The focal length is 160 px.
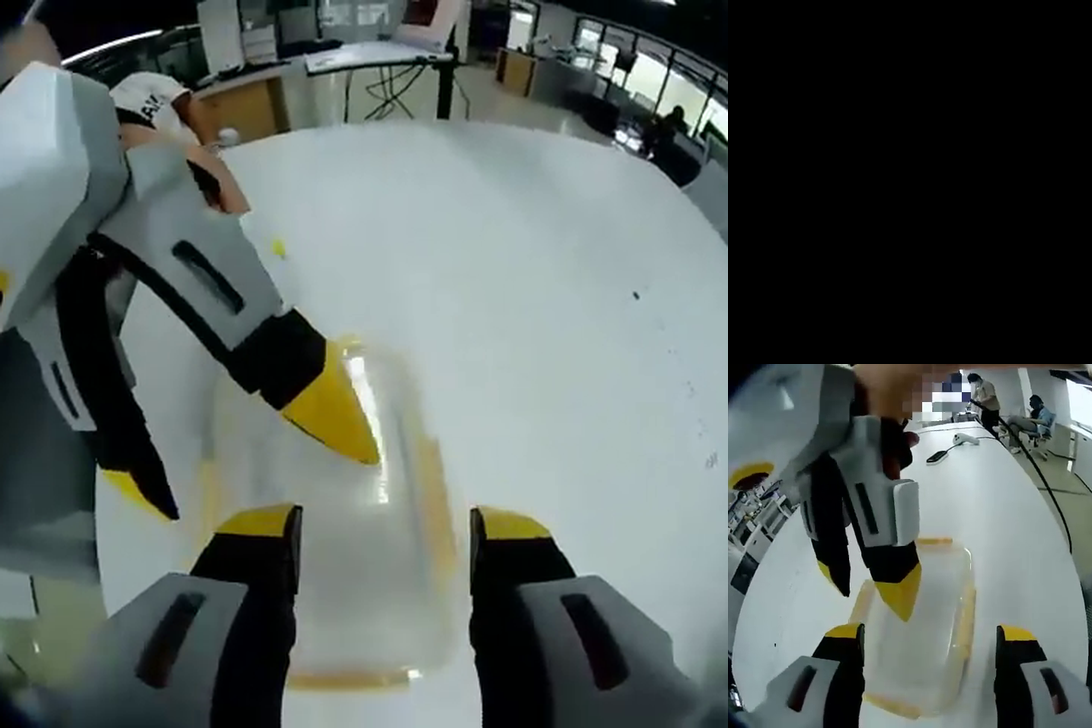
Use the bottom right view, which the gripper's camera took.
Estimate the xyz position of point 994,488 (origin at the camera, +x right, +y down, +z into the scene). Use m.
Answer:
(0.196, -0.140, 0.329)

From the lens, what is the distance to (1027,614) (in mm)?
149

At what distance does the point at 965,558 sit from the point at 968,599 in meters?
0.066

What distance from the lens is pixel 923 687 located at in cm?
13.6

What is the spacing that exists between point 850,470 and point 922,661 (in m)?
0.203

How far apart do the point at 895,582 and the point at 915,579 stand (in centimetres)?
1.5

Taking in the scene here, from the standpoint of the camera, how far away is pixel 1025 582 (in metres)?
0.176

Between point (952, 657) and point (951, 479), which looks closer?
point (952, 657)

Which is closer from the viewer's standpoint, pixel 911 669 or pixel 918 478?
pixel 911 669

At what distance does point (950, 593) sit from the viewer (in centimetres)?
20.9

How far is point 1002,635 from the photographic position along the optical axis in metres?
0.078

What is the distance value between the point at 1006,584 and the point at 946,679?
148mm

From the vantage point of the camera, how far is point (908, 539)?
0.265ft

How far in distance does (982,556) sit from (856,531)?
0.200 metres

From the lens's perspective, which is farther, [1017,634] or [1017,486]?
[1017,486]

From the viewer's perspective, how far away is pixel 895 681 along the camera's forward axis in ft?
0.493

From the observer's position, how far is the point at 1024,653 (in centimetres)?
5.5

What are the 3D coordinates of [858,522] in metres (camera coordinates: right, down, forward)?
(-0.027, -0.013, 0.082)

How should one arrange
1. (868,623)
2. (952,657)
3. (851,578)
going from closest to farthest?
(952,657), (868,623), (851,578)

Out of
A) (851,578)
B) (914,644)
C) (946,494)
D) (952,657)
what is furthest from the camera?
(946,494)

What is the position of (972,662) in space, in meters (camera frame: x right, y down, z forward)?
(0.068, 0.134, 0.140)

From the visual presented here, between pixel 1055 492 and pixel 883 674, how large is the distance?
2332mm

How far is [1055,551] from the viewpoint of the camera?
182 mm
